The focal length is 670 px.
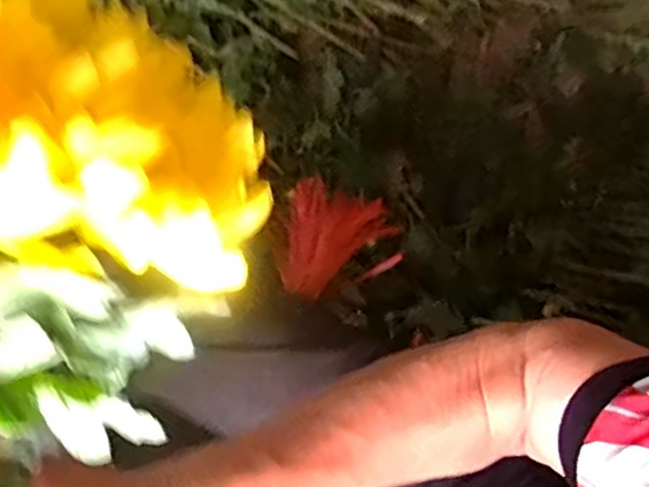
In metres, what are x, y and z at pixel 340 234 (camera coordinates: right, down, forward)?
(0.013, -0.008, 0.611)

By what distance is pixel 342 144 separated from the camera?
3.028ft

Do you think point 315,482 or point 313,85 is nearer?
point 315,482

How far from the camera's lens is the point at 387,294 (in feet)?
2.76

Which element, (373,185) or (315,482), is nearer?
(315,482)

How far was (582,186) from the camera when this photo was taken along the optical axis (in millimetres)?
899

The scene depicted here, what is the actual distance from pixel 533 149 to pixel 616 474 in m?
0.70

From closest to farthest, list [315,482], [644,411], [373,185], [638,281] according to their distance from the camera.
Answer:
1. [644,411]
2. [315,482]
3. [638,281]
4. [373,185]

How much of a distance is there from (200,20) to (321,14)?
0.535ft

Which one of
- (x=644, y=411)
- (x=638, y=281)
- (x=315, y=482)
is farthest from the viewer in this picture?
(x=638, y=281)

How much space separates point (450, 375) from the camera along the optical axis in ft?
1.14

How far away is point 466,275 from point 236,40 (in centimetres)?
43.2

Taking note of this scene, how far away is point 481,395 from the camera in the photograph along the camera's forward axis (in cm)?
34.1

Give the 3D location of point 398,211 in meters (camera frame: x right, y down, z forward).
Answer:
(0.094, -0.041, 0.893)

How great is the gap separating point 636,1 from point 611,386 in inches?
30.42

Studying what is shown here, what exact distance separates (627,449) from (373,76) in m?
0.72

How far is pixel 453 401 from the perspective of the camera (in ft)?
1.11

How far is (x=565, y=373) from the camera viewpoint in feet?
1.09

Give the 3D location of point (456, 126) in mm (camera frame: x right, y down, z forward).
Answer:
(177, -159, 938)

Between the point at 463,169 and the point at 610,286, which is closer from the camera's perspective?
the point at 610,286

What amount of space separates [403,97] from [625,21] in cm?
30.3

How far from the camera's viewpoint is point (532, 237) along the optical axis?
0.90 m

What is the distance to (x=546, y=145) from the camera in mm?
948
